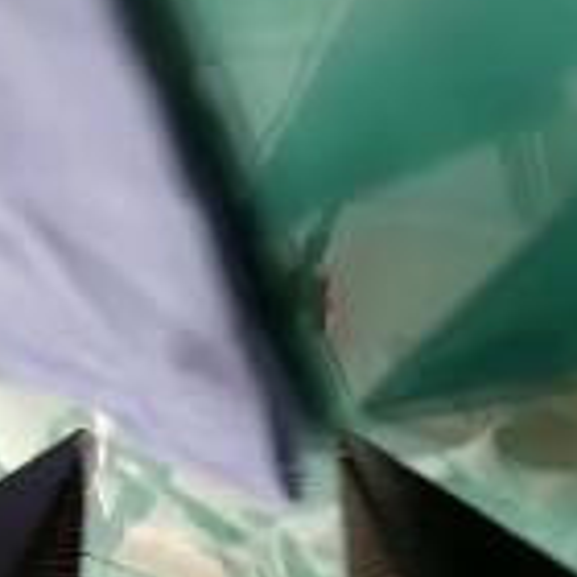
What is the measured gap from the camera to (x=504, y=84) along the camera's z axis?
140 millimetres

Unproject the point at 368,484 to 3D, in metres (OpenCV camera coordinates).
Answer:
(0.013, 0.032, 0.157)

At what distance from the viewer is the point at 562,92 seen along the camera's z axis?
0.451 ft

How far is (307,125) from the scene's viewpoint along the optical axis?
0.16 metres

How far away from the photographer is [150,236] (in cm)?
19.8

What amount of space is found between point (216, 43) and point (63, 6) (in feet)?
0.10

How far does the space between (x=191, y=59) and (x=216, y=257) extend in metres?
0.05

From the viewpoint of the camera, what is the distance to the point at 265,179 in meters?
0.17

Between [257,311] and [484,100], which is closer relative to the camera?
[484,100]

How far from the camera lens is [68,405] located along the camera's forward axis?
27.2 centimetres

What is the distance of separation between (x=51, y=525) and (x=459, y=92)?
3.37 inches

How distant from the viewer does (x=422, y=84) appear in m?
0.14

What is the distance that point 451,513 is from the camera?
0.450ft

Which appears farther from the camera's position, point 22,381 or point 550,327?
point 22,381

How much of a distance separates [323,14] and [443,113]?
0.02m

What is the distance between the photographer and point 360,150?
0.16 m

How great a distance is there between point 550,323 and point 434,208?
29 millimetres

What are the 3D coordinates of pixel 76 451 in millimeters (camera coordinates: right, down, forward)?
(-34, 27, 150)

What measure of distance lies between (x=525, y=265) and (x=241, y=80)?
5.6 cm

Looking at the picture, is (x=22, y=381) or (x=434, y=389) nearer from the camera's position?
(x=434, y=389)

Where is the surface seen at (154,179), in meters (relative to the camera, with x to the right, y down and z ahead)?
(-0.026, -0.022, 0.185)
